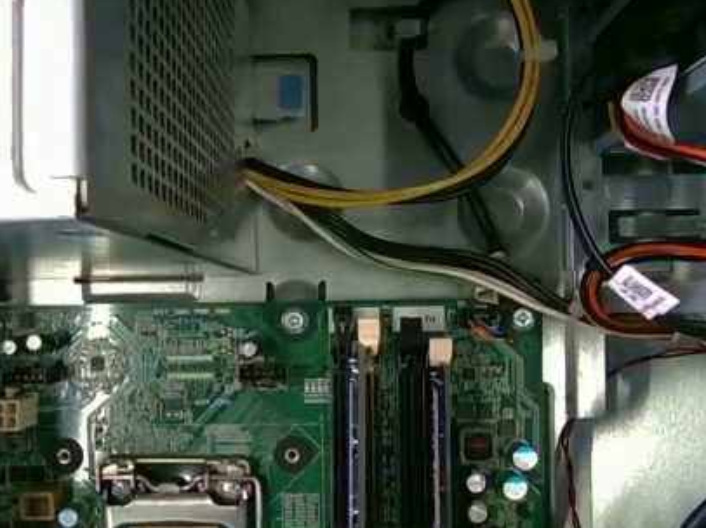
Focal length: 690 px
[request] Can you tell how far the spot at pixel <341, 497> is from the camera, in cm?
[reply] 20.8
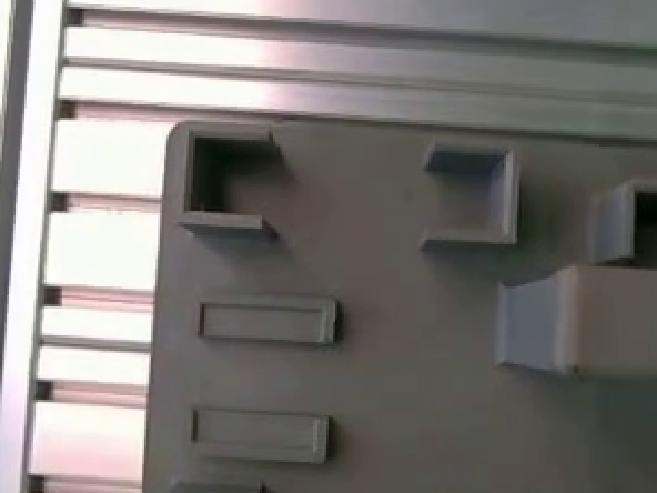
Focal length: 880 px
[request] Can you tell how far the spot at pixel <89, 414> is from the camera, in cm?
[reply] 36.8
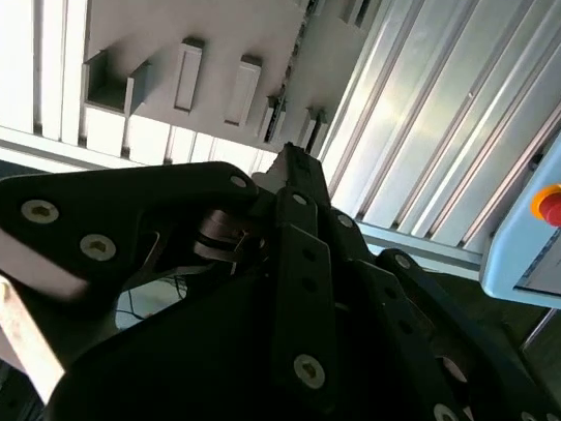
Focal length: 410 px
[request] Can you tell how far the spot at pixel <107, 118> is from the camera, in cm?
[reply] 35.8
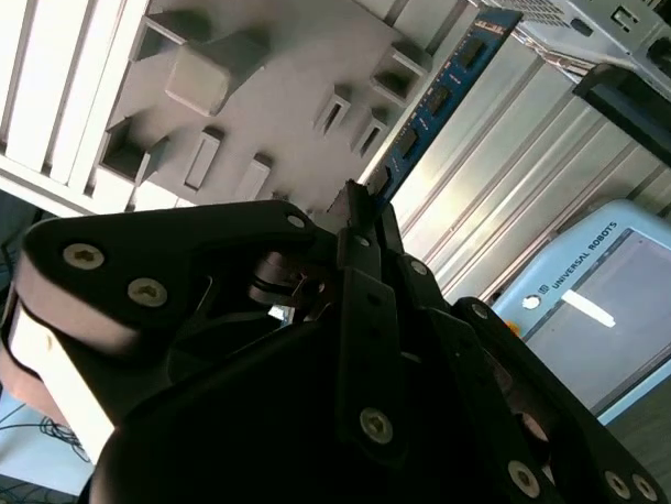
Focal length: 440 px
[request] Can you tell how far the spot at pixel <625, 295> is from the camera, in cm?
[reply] 43.0
